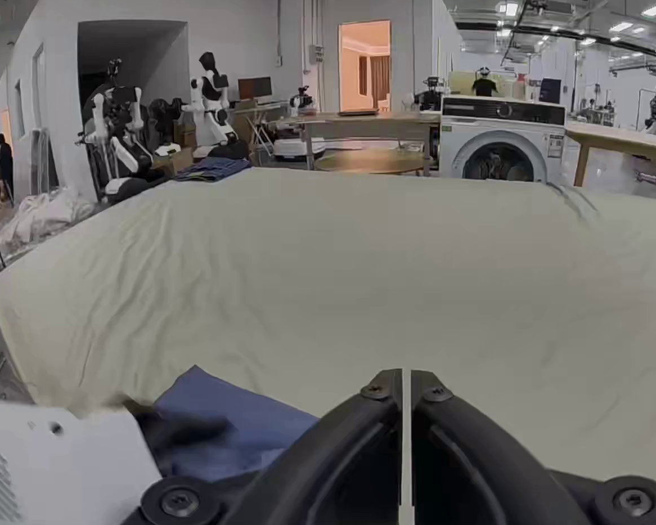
the point at x=283, y=1 camera range: 192.9 inches.
depth of the point at x=176, y=364: 15.2 inches.
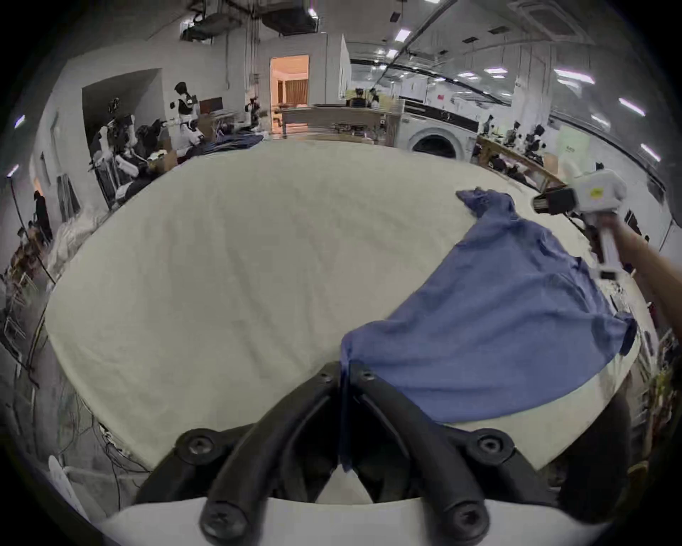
the point at x=350, y=221 camera range: 12.1 inches.
depth of the point at x=311, y=164: 19.9 inches.
